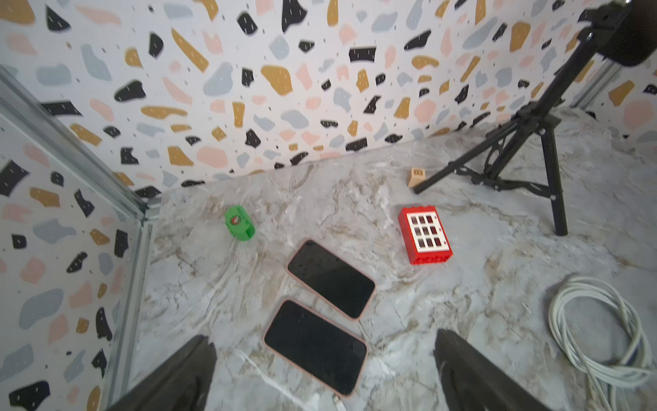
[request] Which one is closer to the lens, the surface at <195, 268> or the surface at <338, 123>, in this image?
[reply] the surface at <195, 268>
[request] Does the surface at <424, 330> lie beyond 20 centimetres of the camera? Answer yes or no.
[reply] yes
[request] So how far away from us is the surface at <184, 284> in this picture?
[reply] 40.2 centimetres
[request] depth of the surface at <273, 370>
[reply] 33.6 centimetres
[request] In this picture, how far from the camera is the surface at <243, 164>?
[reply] 52.4 centimetres
